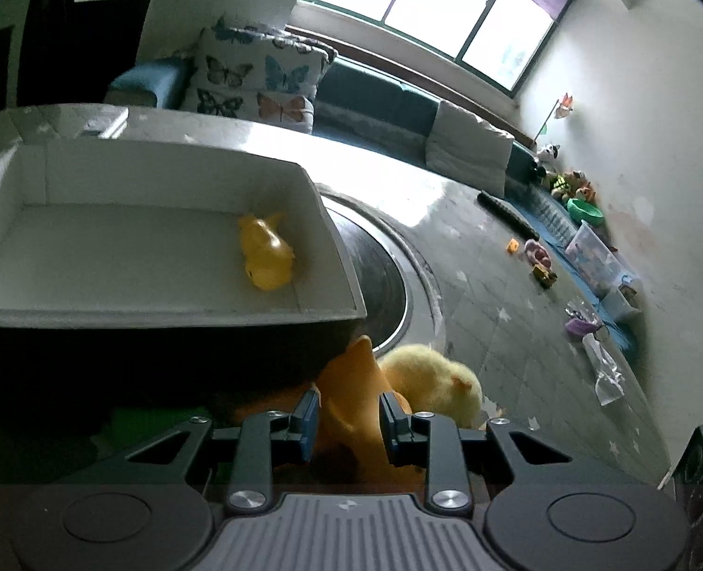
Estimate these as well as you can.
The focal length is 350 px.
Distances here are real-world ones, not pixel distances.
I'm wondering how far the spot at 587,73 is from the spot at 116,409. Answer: 3.109 metres
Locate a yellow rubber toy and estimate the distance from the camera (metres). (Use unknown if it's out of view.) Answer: 267,253, 0.249 metres
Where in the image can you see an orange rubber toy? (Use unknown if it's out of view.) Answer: 352,389
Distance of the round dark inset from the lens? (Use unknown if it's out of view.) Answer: 0.345 metres
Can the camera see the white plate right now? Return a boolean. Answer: false
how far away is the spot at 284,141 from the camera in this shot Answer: 0.518 metres
